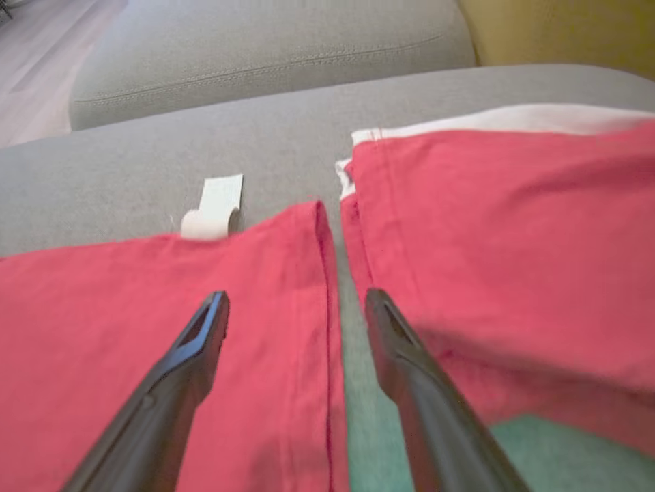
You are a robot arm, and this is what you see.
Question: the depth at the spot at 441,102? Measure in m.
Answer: 0.257 m

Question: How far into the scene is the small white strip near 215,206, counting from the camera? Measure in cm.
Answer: 19.4 cm

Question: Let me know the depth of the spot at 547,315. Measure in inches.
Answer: 4.4 in

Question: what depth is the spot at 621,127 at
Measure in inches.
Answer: 7.1 in

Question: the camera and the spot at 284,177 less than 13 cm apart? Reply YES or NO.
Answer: NO

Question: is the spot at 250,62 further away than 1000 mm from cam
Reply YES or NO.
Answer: NO

